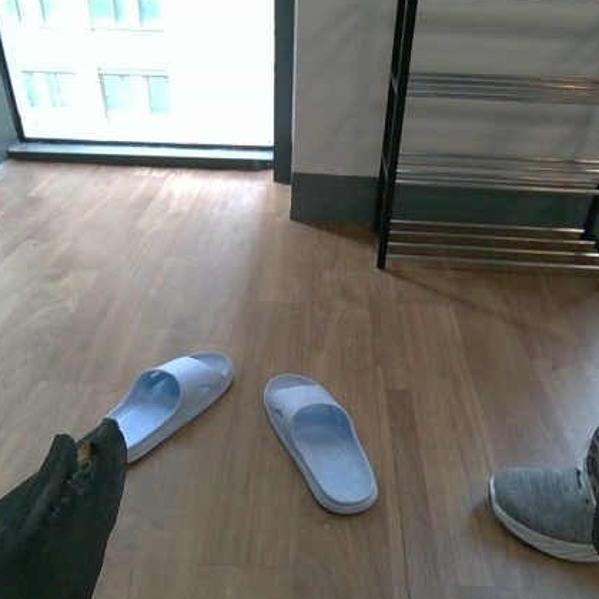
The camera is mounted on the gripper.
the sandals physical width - 91 mm
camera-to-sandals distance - 735 mm
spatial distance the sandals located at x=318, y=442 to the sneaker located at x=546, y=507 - 278 mm
